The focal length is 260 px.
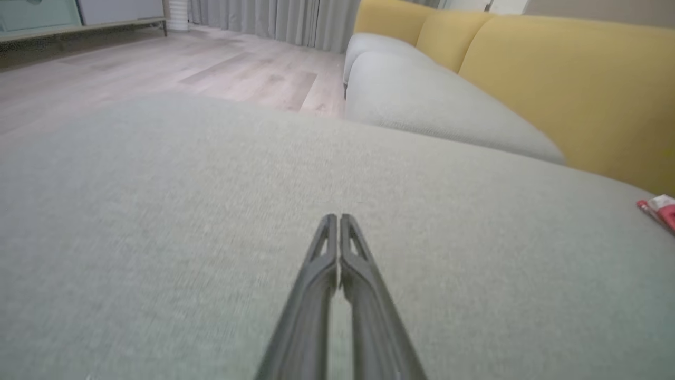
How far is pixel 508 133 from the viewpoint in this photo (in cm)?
64.5

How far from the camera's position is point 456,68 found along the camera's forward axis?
1.54m

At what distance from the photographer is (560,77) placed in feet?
2.57

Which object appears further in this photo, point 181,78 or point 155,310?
point 181,78

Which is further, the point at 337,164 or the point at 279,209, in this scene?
the point at 337,164

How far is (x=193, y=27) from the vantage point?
2.98m

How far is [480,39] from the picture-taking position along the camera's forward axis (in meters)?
1.31

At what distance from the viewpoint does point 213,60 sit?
197.1 centimetres

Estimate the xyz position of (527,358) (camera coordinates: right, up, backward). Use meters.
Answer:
(0.126, -0.104, -0.163)

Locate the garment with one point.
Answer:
(659, 208)

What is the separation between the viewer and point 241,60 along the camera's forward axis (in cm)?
213.7

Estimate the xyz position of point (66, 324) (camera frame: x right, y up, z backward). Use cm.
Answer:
(-15.0, -6.9, -13.4)

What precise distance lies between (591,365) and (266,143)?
0.35 metres

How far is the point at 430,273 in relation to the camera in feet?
0.65

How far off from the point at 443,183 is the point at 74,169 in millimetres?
370

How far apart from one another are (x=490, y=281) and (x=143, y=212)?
27.7 cm

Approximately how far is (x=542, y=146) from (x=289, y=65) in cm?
220.9

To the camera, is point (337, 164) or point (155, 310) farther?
point (337, 164)
